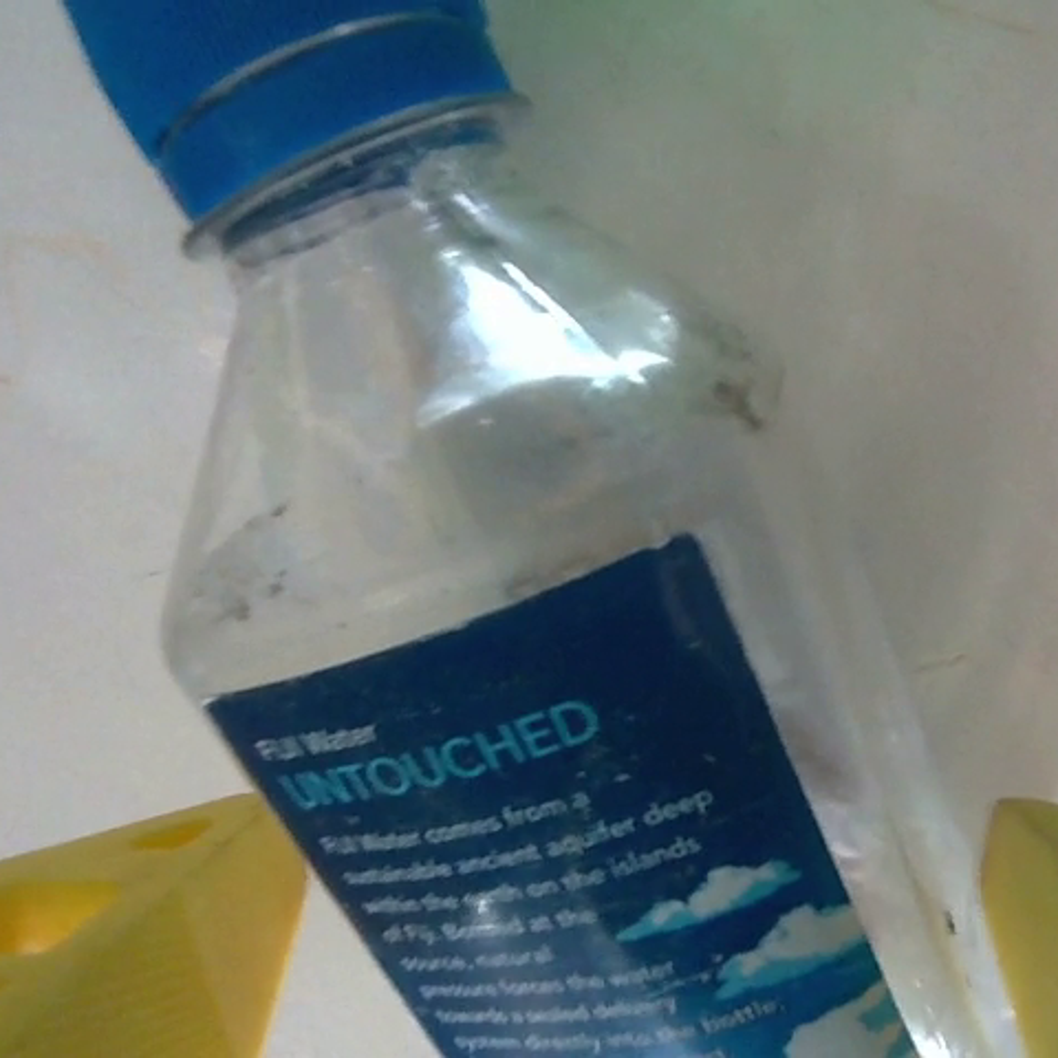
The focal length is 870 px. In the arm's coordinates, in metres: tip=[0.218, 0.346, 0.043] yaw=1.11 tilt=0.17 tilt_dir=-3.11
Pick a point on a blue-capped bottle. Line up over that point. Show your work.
Blue-capped bottle: at (574, 728)
Going straight down, the gripper lands at: (645, 838)
Offset right in the picture ≈ -0.004 m
Offset up in the picture ≈ 0.026 m
Picture right, in the arm's axes = (cos(yaw), sin(yaw)) = (cos(1.11), sin(1.11)) = (0.445, 0.896)
Picture up, in the arm's axes = (-sin(yaw), cos(yaw)) = (-0.896, 0.445)
Move = offset right · picture right + offset up · picture up = -0.004 · (0.445, 0.896) + 0.026 · (-0.896, 0.445) = (-0.025, 0.008) m
New position = tip + move = (0.218, 0.346) + (-0.025, 0.008) = (0.193, 0.354) m
Distance to move = √((-0.025)² + 0.008²) = 0.026 m
Lined up before the move (within 0.02 m)? 0.026 ≥ 0.02, so no
